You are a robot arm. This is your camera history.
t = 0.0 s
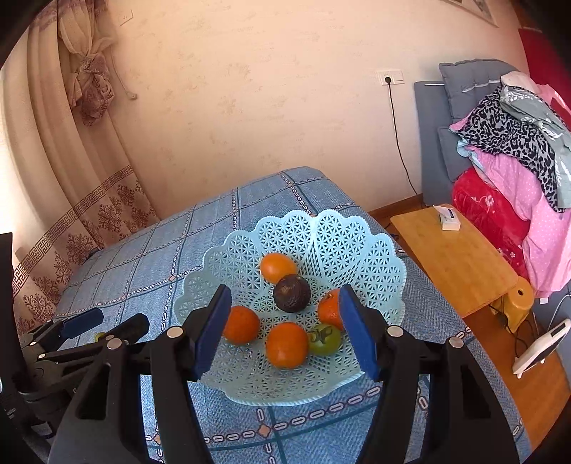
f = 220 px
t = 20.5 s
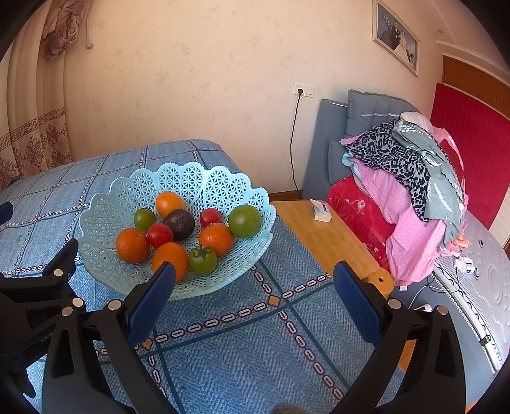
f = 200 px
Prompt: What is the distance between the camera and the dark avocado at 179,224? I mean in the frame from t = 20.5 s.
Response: The camera is 20.4 centimeters from the dark avocado at 179,224.

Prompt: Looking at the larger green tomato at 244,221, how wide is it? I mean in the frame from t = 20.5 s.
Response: About 3.5 centimeters, judging by the image.

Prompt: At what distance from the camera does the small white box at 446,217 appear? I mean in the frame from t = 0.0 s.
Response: It's 76.9 centimeters away.

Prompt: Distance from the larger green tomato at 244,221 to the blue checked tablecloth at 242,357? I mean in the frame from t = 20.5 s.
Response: They're about 12.5 centimeters apart.

